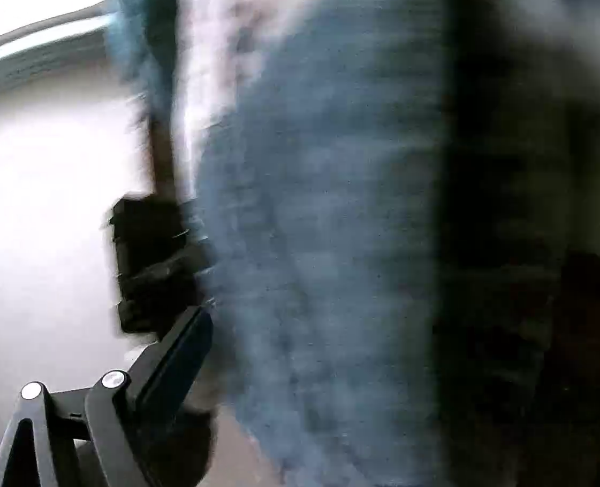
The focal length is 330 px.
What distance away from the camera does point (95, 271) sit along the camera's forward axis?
80.72 inches

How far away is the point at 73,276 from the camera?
77.98 inches

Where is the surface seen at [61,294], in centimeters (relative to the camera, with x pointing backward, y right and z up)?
(-193.0, -174.2, -40.4)

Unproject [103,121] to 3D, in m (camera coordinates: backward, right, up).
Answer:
(-2.125, -1.567, 0.900)

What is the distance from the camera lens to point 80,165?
2049 mm

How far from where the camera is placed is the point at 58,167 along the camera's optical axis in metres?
1.979

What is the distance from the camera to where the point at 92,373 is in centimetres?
195.4

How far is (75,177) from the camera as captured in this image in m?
2.031

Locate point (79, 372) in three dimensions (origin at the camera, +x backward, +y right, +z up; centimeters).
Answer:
(-191.7, -165.4, -97.9)

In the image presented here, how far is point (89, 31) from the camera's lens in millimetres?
1726

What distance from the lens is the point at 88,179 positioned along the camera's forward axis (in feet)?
6.778

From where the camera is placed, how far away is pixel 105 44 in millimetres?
1937
